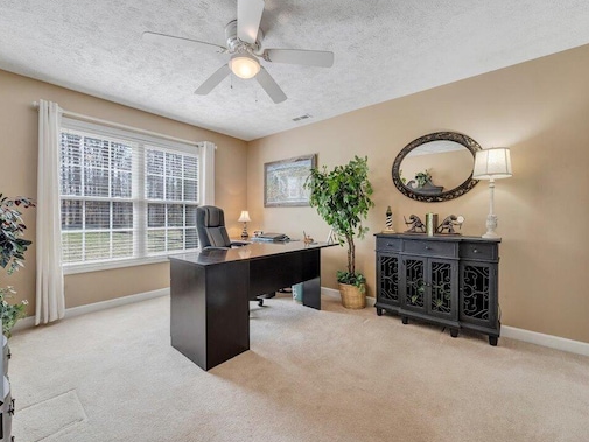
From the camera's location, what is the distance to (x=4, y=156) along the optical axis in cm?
278

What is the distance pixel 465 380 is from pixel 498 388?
0.19m

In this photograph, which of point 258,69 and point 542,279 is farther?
point 542,279

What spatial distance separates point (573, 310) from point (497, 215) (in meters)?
0.97

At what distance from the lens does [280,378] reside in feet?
6.63

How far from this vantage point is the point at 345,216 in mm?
3433

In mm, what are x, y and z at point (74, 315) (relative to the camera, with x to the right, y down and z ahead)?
(-2478, 1060, 3180)

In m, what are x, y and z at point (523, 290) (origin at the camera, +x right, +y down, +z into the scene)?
(2.11, 0.65, 2.67)

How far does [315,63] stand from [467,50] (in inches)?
56.3

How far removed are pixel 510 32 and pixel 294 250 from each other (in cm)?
253

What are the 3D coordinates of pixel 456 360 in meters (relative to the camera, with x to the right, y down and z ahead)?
(1.28, 1.11, 2.27)

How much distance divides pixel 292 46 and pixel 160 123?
2.47 meters

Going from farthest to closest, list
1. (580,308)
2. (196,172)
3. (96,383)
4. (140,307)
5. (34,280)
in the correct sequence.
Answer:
(196,172)
(140,307)
(34,280)
(580,308)
(96,383)

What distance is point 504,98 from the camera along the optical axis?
2745mm

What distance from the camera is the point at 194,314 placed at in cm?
220

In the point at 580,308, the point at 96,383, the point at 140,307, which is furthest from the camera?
the point at 140,307

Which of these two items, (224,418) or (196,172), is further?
(196,172)

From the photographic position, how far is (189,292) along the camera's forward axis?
2.24m

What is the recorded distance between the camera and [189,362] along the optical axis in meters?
2.24

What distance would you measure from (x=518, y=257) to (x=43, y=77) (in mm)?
5032

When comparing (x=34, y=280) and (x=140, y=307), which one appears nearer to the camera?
(x=34, y=280)

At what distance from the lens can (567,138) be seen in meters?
2.46

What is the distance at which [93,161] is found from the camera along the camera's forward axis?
135 inches
